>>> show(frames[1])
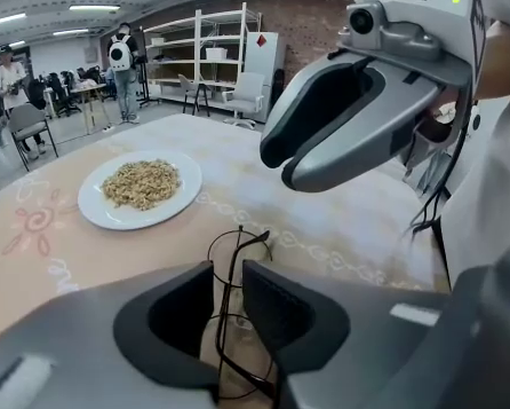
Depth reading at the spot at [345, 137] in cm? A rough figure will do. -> 8
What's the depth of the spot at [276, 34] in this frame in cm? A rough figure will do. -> 187
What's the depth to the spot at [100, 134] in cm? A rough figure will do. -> 182
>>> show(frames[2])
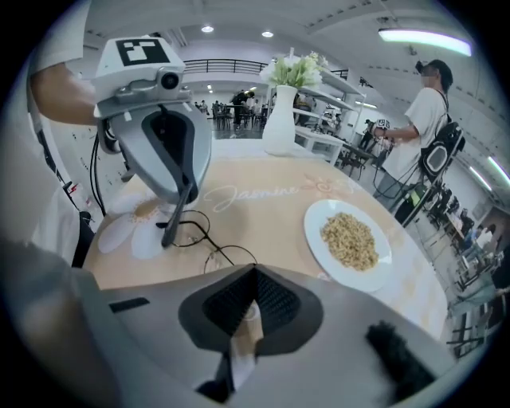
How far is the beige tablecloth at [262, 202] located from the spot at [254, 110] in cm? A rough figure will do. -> 428
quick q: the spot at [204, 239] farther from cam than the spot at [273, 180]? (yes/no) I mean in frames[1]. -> no
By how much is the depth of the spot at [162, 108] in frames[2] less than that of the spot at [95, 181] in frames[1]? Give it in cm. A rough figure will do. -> 8
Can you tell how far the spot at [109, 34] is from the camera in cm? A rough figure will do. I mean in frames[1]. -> 234
